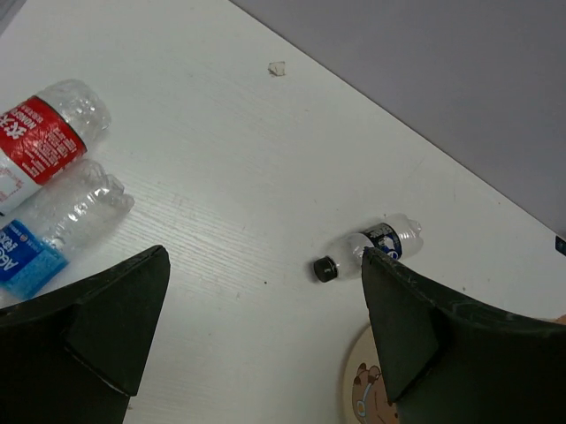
(1) If the gripper visits the red-label bottle seen at (44, 146) and then comes home, is the outward part of the trip rightward as seen from the wrist camera?
Solution: no
(2) If the red-label bottle seen at (44, 146) were pushed to the right in the image, would it end up nearer the photo's centre?
Solution: yes
(3) In a sideways sweep starting at the far left edge of the camera view, does the gripper line up with the small black-capped bottle seen at (352, 250) after or before its current spot?
Solution: after
(4) Rotate this image 180 degrees: would the blue-label bottle seen at (53, 230) then appear lower than the red-label bottle seen at (44, 146)?
Solution: no
(5) Which would a lidar pulse from the camera bounce back from later: the blue-label bottle seen at (53, 230) or the small black-capped bottle seen at (352, 250)?
Solution: the small black-capped bottle
(6) Suppose a toy car drives from the blue-label bottle seen at (53, 230) straight to the photo's left side. Does it have to cross the middle of the photo?
Solution: no
